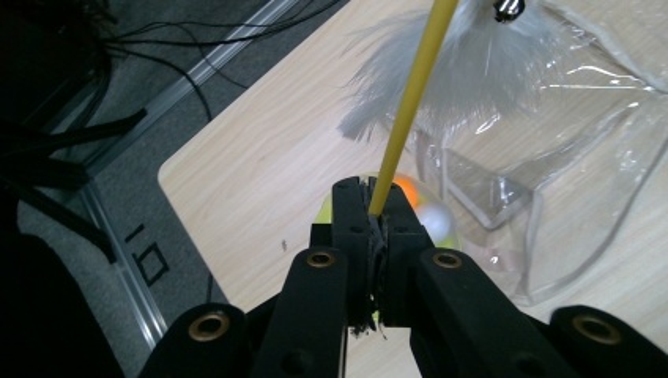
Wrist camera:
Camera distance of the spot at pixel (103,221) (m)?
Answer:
1.30 metres, roughly.
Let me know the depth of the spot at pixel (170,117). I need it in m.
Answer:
Its depth is about 1.29 metres.
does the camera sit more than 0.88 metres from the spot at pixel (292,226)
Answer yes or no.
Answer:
no
